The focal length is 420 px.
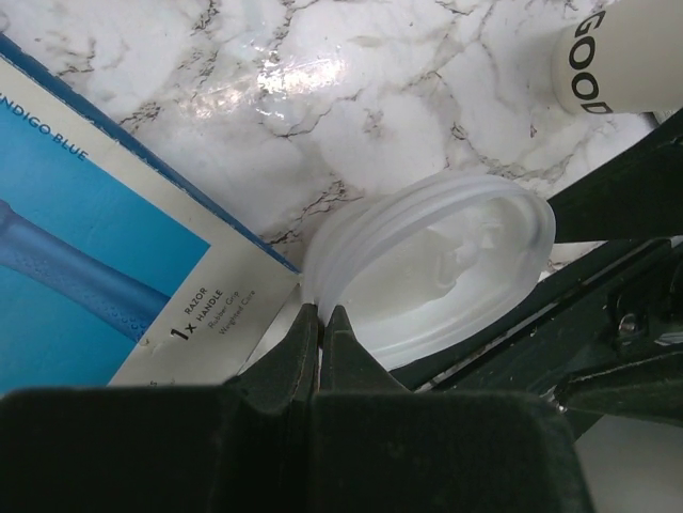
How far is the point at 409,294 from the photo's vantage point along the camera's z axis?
0.559ft

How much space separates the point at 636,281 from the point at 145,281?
1.296ft

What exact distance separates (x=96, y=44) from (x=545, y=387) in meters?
0.364

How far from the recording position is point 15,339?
0.138m

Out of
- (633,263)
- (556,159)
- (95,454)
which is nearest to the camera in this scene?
(95,454)

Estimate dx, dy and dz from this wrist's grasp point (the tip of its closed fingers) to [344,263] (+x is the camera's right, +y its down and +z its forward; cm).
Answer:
(0.6, -1.8, -2.2)

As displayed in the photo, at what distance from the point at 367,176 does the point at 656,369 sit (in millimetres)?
162

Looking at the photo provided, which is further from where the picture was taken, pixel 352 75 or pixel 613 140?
pixel 613 140

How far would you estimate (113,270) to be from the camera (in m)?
0.149

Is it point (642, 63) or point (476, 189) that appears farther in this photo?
point (642, 63)

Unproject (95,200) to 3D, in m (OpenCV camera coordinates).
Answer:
(-0.086, -0.021, 0.143)

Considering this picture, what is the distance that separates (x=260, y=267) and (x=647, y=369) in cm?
13.2

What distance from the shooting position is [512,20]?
265 millimetres

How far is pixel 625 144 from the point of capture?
1.125 ft

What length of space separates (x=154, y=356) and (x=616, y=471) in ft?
1.489

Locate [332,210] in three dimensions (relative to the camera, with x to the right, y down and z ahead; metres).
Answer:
(-0.006, -0.027, 0.222)

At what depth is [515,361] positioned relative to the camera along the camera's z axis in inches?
12.38

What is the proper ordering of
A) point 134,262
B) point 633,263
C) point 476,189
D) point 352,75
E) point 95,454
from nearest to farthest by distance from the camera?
point 95,454, point 476,189, point 134,262, point 352,75, point 633,263

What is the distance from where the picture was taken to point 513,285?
0.167 metres

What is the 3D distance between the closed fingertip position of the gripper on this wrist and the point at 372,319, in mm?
26

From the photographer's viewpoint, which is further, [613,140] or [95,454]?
[613,140]

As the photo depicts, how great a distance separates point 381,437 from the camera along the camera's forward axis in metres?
0.032

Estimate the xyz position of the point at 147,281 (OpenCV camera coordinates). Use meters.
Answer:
(-0.073, 0.007, 0.155)

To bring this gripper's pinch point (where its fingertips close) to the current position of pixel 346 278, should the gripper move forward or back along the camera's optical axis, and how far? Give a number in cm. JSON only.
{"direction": "back", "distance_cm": 2.5}

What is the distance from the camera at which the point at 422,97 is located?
239 mm

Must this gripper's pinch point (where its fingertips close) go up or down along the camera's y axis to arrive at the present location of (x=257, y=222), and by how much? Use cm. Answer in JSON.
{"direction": "up", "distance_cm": 3.8}

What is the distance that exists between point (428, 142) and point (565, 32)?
139 millimetres
